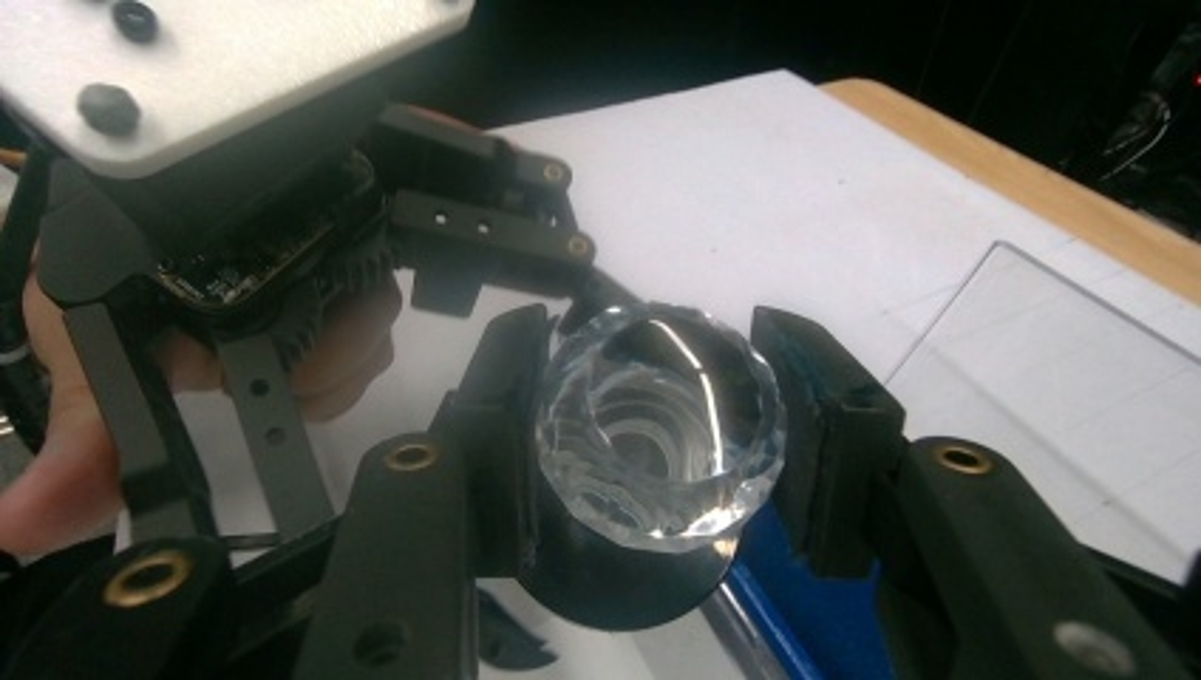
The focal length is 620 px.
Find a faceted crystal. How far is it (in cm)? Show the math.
Pixel: (661, 409)
Edge pixels: (659, 307), (659, 551)
Span in pixels = 551 - 307 = 244 px
Actual span ~ 3.4 cm
Depth = focal length * actual span / span in pixels = 620 * 3.4 / 244 = 8.6 cm
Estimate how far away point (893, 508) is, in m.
0.073
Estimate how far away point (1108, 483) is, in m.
0.241
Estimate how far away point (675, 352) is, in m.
0.089
